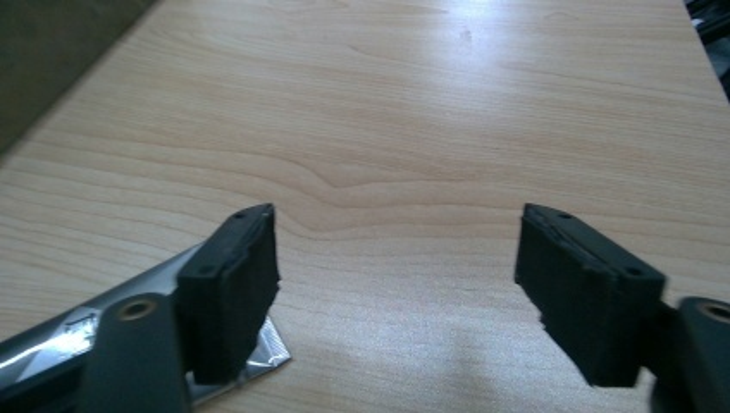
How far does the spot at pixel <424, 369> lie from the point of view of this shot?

13.2 centimetres

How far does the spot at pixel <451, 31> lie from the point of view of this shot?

23.9 centimetres

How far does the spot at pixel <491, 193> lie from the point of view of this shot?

17.0 centimetres

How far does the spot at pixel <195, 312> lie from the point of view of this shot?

6.8 centimetres

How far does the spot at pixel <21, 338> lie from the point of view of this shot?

12.1 centimetres

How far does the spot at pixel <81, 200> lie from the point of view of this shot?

18.3 centimetres

